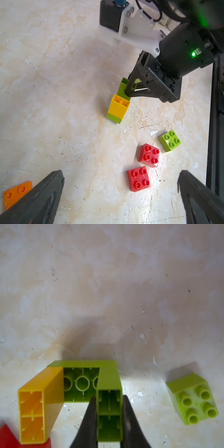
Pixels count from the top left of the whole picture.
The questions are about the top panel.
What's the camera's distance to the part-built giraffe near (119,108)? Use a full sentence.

Along the camera's viewing axis, the part-built giraffe near (119,108) is 227 millimeters out.

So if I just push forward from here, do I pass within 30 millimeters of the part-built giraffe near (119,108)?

Yes

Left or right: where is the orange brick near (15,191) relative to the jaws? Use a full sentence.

With respect to the fingers, the orange brick near (15,191) is located on the left.

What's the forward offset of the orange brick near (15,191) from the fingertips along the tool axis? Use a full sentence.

Along where the gripper points, the separation between its tips and the orange brick near (15,191) is 45 millimeters.

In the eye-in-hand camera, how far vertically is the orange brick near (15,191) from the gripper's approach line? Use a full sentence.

The up/down move of the end effector in its own frame that lines it up with the orange brick near (15,191) is 93 millimeters down.

